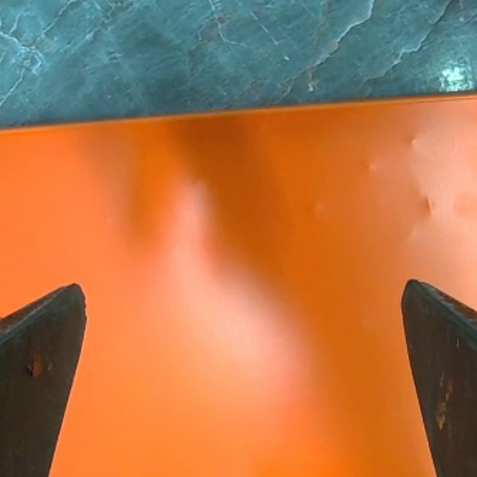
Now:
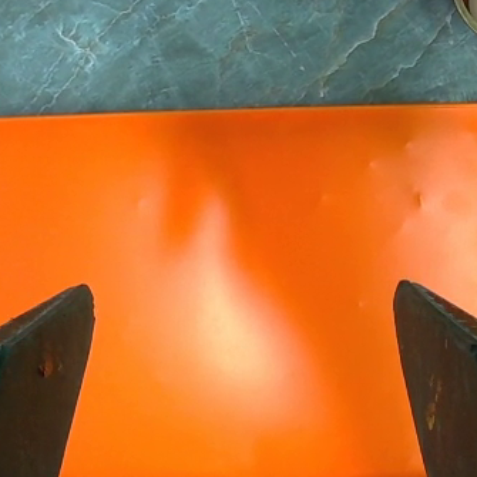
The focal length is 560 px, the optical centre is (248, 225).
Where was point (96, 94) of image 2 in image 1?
[47, 100]
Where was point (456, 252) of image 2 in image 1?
[471, 262]
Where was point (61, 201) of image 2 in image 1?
[18, 224]
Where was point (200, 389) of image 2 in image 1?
[189, 422]
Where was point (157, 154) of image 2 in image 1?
[123, 166]
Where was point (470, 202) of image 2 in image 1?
out of view
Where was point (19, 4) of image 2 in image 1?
out of view
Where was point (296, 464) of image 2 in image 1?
out of view
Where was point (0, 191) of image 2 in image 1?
out of view
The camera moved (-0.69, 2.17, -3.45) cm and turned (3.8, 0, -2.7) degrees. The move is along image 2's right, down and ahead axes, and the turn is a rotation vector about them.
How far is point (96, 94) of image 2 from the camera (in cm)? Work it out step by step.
In image 1: (47, 100)
Lens distortion: small
Corrected for the turn = (47, 100) rotated by (-3.8, 0, 2.7) degrees = (55, 129)
Parallax in x = 55 − 96 = -41 px
Pixels from centre = 55 − 248 = -193 px
Depth = (focal length × move right − pixels from centre × move ahead) ÷ parallax = (560 × (-0.69) − (-193) × (-3.45)) ÷ (-41) = (-386.4 − 665.85) ÷ (-41) = -1052.25 ÷ (-41) = 25.7 cm
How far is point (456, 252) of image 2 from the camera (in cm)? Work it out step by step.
In image 1: (471, 262)
Lens distortion: small
Corrected for the turn = (471, 262) rotated by (-3.8, 0, 2.7) degrees = (470, 310)
Parallax in y = 310 − 252 = 58 px
Pixels from centre = 310 − 225 = 85 px
Depth = (focal length × move down − pixels from centre × move ahead) ÷ parallax = (560 × 2.17 − 85 × (-3.45)) ÷ 58 = (1215.2 − (-293.25)) ÷ 58 = 1508.45 ÷ 58 = 26.0 cm
